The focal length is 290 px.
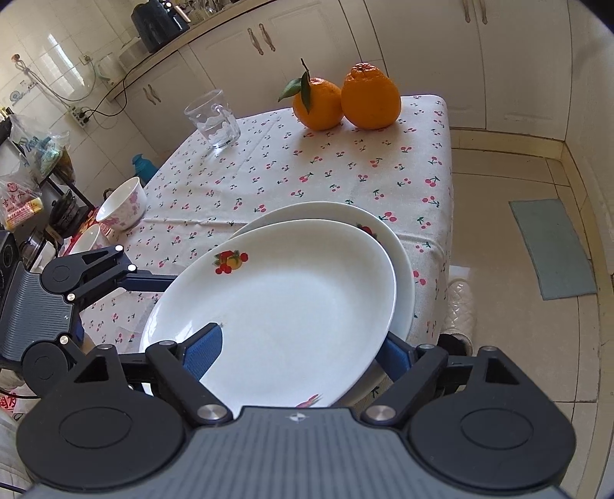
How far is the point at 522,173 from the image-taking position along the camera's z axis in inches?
31.90

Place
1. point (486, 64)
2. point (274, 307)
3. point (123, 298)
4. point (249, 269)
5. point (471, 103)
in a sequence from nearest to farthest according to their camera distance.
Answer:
point (274, 307) < point (249, 269) < point (123, 298) < point (486, 64) < point (471, 103)

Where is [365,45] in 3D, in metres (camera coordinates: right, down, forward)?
(0.246, -0.797, 0.801)

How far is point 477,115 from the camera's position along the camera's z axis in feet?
2.763

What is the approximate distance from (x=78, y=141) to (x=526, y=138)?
236.7 centimetres

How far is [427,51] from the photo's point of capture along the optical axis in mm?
721

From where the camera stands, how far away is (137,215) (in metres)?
0.439

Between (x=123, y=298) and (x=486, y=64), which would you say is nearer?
(x=123, y=298)

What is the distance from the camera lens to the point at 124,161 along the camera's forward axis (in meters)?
1.608

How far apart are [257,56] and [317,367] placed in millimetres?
1271

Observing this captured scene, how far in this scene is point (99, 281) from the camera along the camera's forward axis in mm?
194

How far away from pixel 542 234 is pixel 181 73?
1721 millimetres

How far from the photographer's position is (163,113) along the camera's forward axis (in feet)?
4.744

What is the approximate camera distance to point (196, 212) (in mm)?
385

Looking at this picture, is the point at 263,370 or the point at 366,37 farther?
the point at 366,37

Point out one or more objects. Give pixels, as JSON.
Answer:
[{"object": "clear glass mug", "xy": [213, 118]}]

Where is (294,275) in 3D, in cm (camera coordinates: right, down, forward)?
(-0.2, 0.8, 19.7)

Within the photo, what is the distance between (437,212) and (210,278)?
0.206 metres
